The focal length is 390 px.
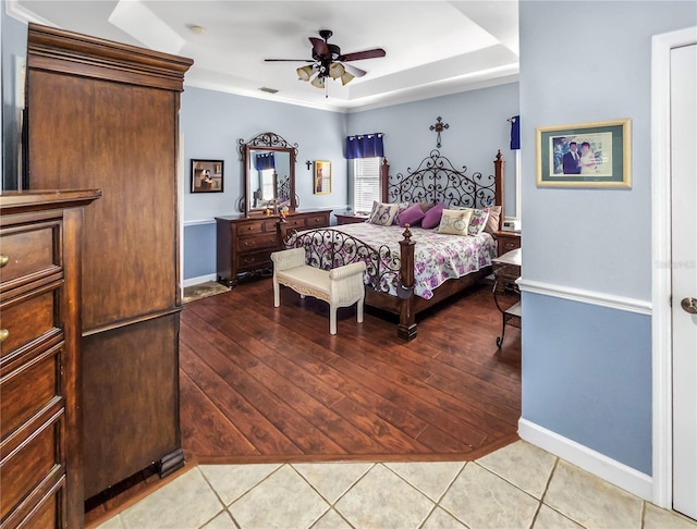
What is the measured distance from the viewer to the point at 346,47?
4461mm

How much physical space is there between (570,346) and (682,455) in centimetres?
60

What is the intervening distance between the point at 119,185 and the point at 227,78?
172 inches

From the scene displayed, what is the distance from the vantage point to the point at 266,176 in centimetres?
628

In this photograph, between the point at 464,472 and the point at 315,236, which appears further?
the point at 315,236

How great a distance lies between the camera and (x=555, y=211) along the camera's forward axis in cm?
197

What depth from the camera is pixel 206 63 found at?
4.84m

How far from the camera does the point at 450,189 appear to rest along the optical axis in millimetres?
6145

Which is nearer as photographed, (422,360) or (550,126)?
(550,126)

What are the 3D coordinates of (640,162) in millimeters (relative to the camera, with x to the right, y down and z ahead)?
(1246, -434, 1679)

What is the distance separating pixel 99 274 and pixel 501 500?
6.62 ft

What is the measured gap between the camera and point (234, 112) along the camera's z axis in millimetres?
5844

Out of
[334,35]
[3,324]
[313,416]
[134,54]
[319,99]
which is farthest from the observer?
[319,99]

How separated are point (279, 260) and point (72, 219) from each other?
3214mm

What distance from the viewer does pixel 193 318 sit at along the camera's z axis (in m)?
4.29

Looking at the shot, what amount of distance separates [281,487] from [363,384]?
108 cm

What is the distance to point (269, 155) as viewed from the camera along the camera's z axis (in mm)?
6301

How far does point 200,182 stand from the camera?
18.2 feet

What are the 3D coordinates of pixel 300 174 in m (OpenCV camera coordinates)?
(-0.84, -1.56, 6.84)

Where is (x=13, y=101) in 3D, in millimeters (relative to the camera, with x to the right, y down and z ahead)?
(-1708, -831, 2010)

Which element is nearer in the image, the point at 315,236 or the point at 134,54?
the point at 134,54

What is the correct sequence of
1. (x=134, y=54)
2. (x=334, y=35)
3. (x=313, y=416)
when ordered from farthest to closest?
(x=334, y=35) > (x=313, y=416) > (x=134, y=54)

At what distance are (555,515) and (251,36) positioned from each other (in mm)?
4639
